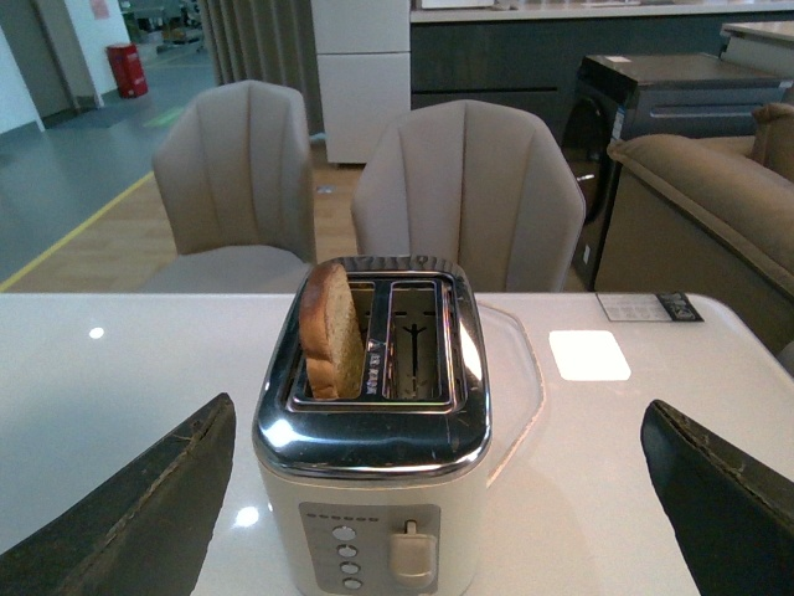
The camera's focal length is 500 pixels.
Operator: Which way and how far, horizontally and vertically, to line the fingers up with the toaster at <372, 497>? Reply in plain English.
Robot: Approximately 2.2 centimetres left and 16.1 centimetres down.
Operator: What is the Euclidean distance from the gripper fingertips to the bread at <333, 329>? Reply in plain English.
Robot: I estimate 24.5 centimetres.
Operator: How far does the TCP still need to travel forward to reach the level of the toaster at <372, 497>? Reply in plain English.
Robot: I'd say 10.8 centimetres.
